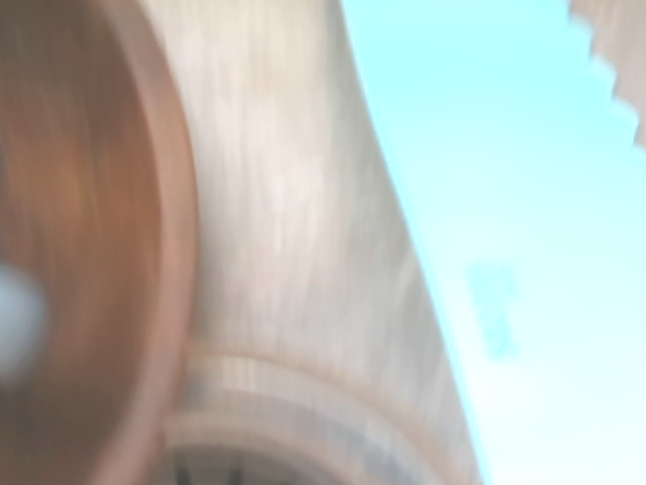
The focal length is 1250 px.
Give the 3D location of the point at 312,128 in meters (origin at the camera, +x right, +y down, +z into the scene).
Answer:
(-0.002, -0.023, 0.256)

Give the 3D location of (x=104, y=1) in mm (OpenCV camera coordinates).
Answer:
(-35, -39, 199)

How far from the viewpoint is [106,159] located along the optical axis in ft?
0.697

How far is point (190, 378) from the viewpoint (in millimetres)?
252

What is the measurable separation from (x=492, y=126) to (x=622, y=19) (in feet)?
0.121

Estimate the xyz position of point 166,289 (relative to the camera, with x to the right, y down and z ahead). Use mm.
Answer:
(-25, 7, 198)

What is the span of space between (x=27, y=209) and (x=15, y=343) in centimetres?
4.9

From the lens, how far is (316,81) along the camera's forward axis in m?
0.256

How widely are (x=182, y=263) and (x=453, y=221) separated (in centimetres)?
7.0

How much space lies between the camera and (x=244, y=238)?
255mm

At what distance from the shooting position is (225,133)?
0.837ft

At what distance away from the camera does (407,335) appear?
25.6 cm

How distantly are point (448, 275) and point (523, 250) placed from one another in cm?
1.6

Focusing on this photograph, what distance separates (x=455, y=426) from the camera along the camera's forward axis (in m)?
0.255

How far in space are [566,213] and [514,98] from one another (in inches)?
1.00

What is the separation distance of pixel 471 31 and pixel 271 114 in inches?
1.75

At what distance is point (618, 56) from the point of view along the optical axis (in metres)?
0.258

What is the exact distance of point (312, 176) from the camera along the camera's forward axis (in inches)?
10.08
